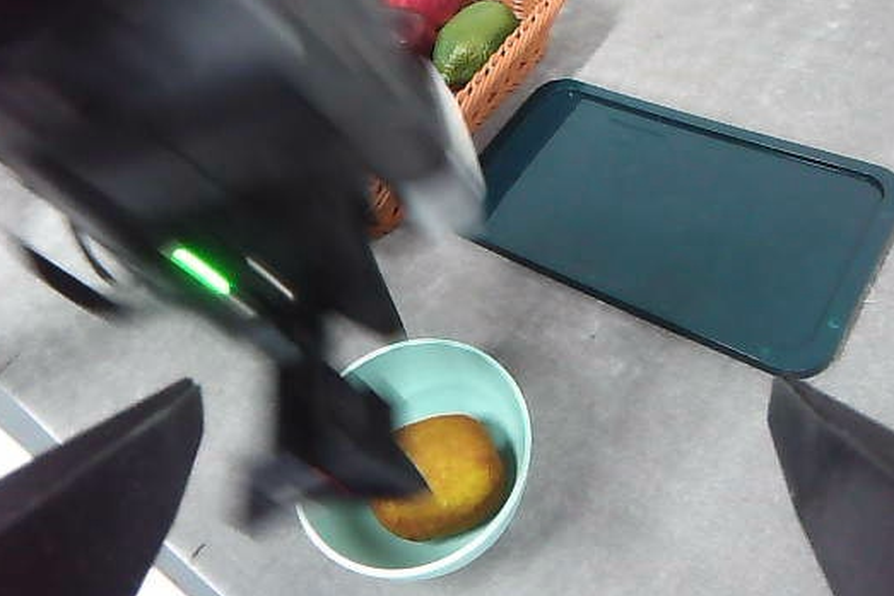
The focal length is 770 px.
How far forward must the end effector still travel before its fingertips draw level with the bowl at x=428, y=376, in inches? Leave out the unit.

10.2

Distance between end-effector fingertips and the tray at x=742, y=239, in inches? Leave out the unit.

15.2

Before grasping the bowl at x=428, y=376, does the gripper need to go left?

Yes

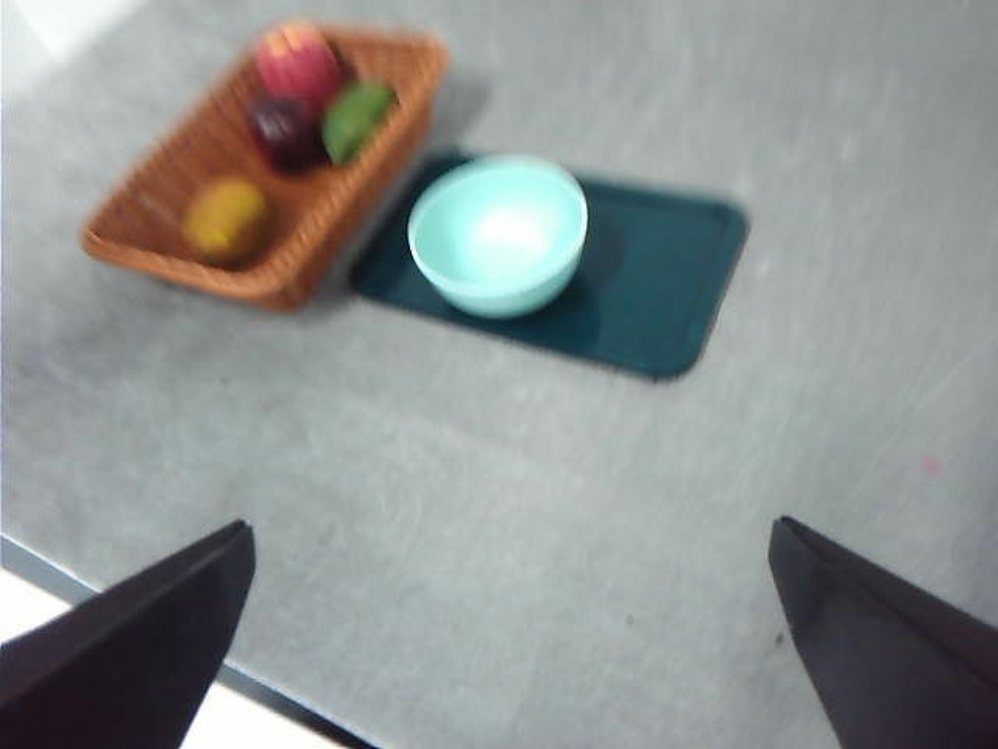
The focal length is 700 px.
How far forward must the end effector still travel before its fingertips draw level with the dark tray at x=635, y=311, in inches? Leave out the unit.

13.9

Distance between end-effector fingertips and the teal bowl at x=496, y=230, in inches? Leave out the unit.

16.2

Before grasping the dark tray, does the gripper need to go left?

No

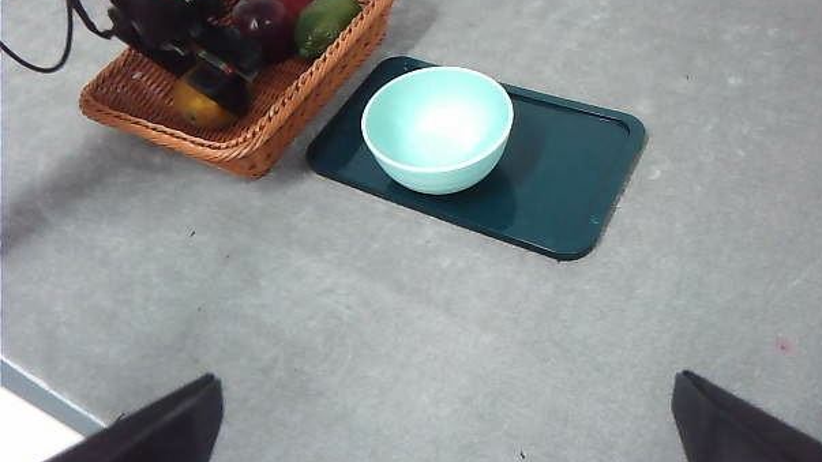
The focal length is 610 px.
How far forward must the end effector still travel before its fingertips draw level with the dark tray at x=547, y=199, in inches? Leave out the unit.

14.6

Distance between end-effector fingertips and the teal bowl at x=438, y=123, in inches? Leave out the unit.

17.0

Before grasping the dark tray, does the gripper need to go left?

No

